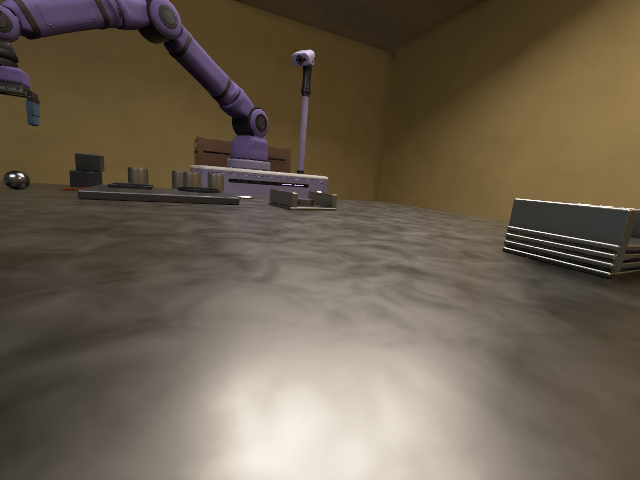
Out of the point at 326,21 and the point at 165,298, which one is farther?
the point at 326,21

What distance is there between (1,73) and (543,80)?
298.2 centimetres

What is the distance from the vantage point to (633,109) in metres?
1.829

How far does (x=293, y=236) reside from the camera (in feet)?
1.461

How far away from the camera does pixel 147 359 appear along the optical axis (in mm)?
137

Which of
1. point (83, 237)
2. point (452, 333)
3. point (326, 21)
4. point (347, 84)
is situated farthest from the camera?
point (347, 84)

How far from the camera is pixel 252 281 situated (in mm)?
246

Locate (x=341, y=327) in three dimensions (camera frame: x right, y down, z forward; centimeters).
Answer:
(1.3, 5.3, 18.2)

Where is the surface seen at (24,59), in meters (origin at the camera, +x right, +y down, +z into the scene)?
(-2.407, -1.470, 2.458)

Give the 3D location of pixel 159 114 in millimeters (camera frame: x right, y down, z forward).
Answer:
(-1564, -1223, 2941)

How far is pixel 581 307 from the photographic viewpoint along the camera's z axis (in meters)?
0.252

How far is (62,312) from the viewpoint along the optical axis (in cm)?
17.1

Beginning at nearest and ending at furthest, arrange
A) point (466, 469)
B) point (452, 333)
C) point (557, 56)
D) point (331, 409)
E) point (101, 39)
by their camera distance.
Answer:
point (466, 469)
point (331, 409)
point (452, 333)
point (557, 56)
point (101, 39)

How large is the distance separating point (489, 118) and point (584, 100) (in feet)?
2.258

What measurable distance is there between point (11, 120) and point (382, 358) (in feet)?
11.972

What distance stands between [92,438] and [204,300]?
0.110m

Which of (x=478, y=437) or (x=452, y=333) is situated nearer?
(x=478, y=437)

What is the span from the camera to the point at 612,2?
1.909 metres

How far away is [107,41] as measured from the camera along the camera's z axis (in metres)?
2.657

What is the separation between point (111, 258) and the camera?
27.3cm

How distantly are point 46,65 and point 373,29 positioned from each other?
3.115 metres

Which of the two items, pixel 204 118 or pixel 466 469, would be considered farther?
pixel 204 118

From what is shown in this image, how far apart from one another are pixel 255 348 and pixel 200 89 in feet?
11.476
